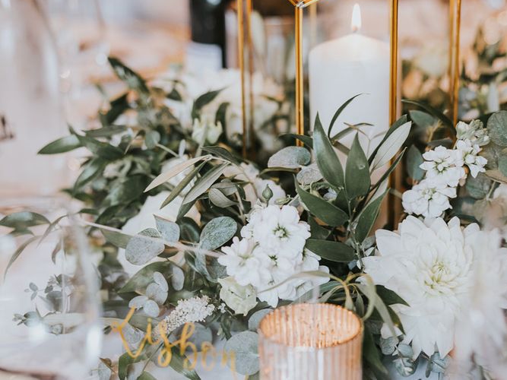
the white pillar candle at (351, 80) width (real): 7.1cm
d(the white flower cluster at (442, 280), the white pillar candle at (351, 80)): 20.6cm
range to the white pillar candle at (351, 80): 92.6cm
